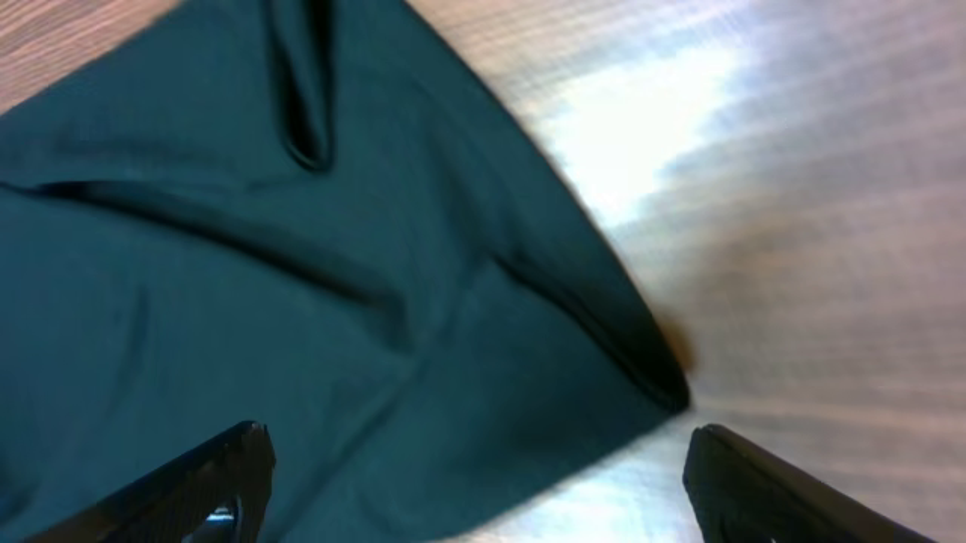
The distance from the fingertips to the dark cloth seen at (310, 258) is 15 centimetres.
